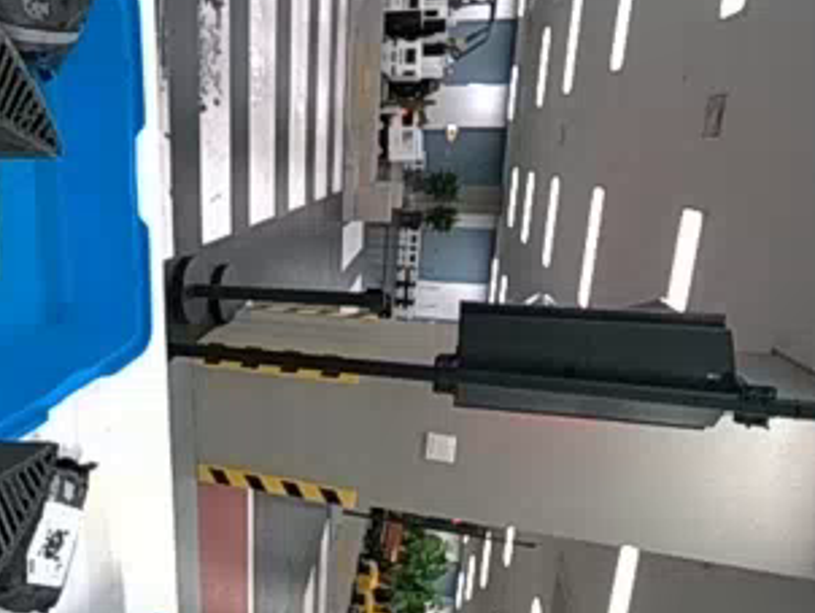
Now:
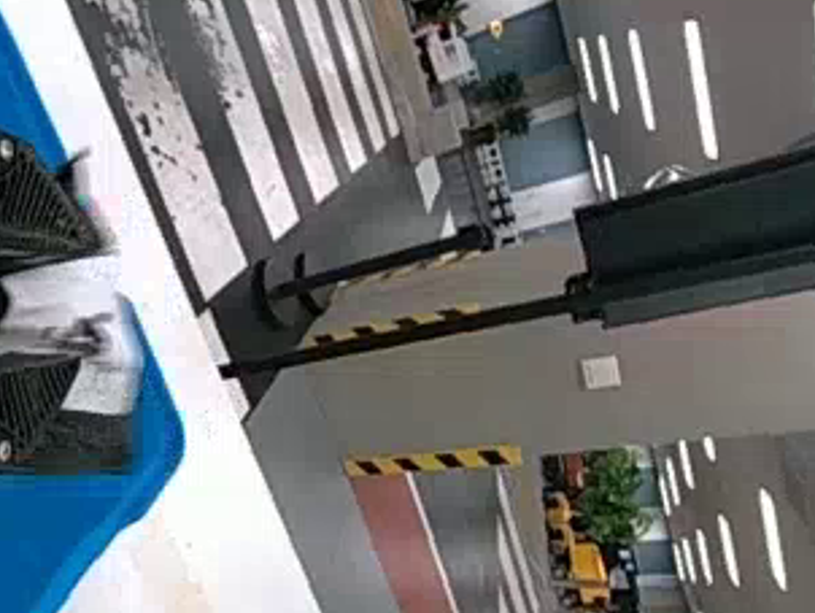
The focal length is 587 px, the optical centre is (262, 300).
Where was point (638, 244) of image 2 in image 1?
[500, 343]
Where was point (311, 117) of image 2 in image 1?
[271, 147]
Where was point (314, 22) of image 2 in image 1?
[301, 67]
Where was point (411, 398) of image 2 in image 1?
[278, 423]
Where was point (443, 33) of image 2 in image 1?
[407, 119]
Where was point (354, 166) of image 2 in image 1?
[293, 204]
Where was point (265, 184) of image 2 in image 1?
[212, 191]
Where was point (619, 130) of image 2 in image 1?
[521, 258]
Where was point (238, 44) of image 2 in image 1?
[231, 58]
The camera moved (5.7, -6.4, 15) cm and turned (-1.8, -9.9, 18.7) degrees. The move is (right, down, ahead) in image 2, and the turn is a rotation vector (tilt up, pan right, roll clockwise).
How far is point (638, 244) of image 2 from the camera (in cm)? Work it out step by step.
Match in image 1: (500, 343)
Lens distortion: small
With the camera's turn undone = (500, 343) rotated by (1.8, 9.9, -18.7) degrees = (625, 225)
Shift in y = 225 - 244 = -19 px
Pixels from centre = 225 - 300 = -75 px
Depth = (focal length * move down - pixels from centre * move ahead) / shift = (587 * (-6.4) - (-75) * 15) / (-19) = (-3756.8 - (-1125)) / (-19) = -2631.8 / (-19) = 138.5 cm
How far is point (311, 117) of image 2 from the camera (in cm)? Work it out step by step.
Match in image 1: (271, 147)
Lens distortion: small
With the camera's turn undone = (271, 147) rotated by (1.8, 9.9, -18.7) degrees = (318, 114)
Shift in x = 318 - 311 = 7 px, too small to triangulate
Depth by eye ~ 356.8 cm
